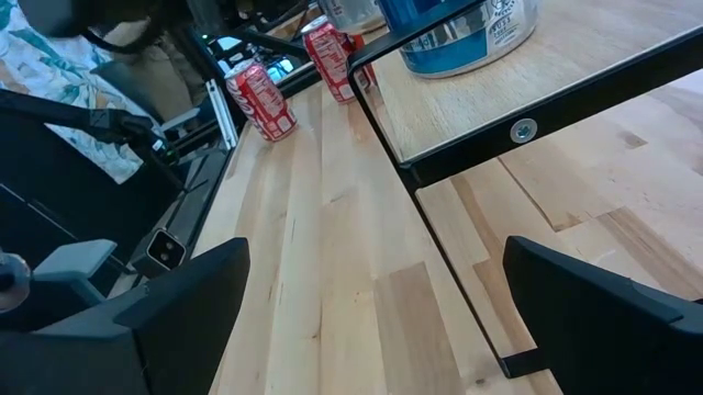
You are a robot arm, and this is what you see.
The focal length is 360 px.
Operator: Next: the surface at (375, 293) or the surface at (644, 280), which is closer to the camera? Tell me briefly.
Robot: The surface at (644, 280).
Operator: Could you estimate how far the surface at (600, 175) is from the camera? Tell me briefly.
Robot: 254 mm.
Operator: Please identify which of the surface at (577, 349) and the surface at (610, 196) is nearest the camera. Tell me briefly.
Robot: The nearer one is the surface at (577, 349).
Operator: I'd like to know the distance between the surface at (577, 349) and the surface at (610, 196). Tell me briefly.
Robot: Roughly 208 mm.
Operator: How big is the depth gap between the surface at (20, 165) and the surface at (501, 349)? Tell me briefly.
Robot: About 1363 mm.
Operator: Estimate, in the real 3D scene, the distance from the surface at (375, 293) to the surface at (600, 175). Tell me briefly.
Robot: Looks like 186 mm.
